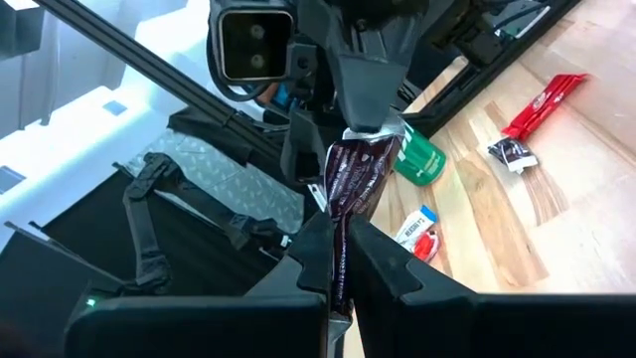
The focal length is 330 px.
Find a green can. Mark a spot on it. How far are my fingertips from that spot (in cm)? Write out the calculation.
Where the fingertips would meet: at (347, 232), depth ≈ 10.9 cm
Green can: at (420, 162), depth ≈ 45.4 cm
Forward = object depth - fingertip depth = 45.4 - 10.9 = 34.5 cm
Right of the fingertips ≈ 13.6 cm
Down from the fingertips ≈ -3.9 cm
Straight-line distance = √(forward² + right² + down²) = √(34.5² + 13.6² + (-3.9)²) = 37.3 cm
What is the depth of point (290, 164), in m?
0.227
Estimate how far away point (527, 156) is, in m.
0.334
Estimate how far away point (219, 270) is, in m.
2.359
